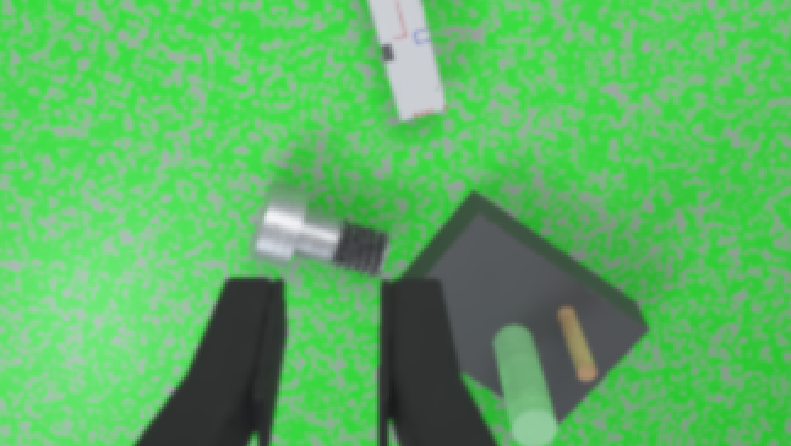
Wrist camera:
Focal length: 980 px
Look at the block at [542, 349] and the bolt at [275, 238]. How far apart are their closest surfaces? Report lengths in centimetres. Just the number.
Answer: 1.3
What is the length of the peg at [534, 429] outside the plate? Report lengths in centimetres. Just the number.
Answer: 5.4
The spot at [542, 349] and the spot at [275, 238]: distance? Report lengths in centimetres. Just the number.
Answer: 11.6
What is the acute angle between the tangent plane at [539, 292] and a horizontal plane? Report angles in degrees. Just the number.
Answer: 0
